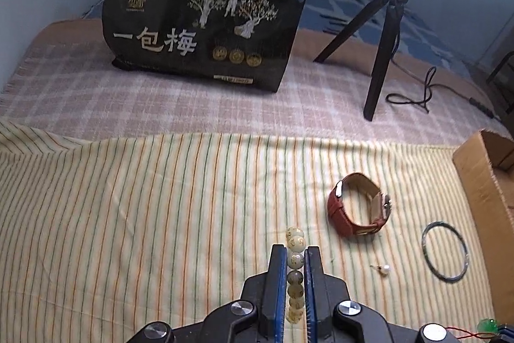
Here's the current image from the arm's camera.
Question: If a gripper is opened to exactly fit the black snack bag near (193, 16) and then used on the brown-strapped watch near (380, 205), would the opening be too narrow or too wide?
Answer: too wide

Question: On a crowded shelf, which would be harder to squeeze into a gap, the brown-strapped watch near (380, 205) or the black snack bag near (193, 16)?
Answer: the black snack bag

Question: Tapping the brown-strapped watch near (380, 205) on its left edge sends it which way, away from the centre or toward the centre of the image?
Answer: away from the centre

